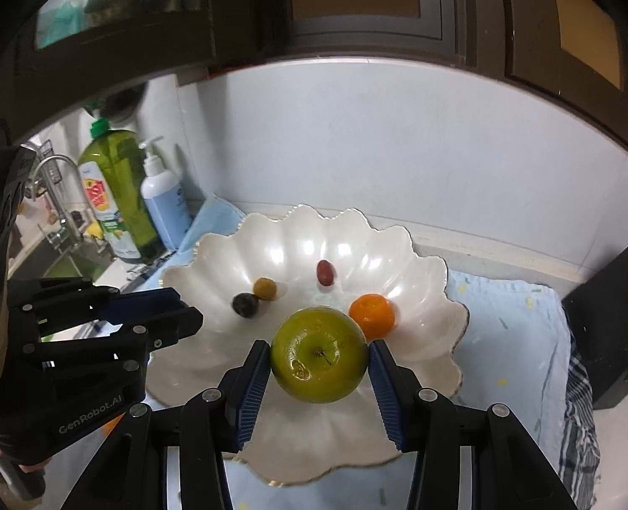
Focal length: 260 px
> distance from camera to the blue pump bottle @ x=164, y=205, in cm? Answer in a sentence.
The camera sees the blue pump bottle @ x=164, y=205 at a depth of 31.8cm.
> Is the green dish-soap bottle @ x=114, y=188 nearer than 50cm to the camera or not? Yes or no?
Yes.
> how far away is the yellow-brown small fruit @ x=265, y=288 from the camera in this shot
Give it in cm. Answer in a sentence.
In this image, the depth of the yellow-brown small fruit @ x=265, y=288 is roughly 26.9cm.
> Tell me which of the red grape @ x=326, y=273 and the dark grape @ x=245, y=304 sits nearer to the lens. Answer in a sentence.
Depth-wise, of the red grape @ x=326, y=273 and the dark grape @ x=245, y=304, the nearer is the dark grape.
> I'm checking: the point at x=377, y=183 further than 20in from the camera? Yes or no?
No.
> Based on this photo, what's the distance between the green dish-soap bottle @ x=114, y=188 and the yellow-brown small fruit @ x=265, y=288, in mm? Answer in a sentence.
The vector from the green dish-soap bottle @ x=114, y=188 to the yellow-brown small fruit @ x=265, y=288 has a length of 266mm.
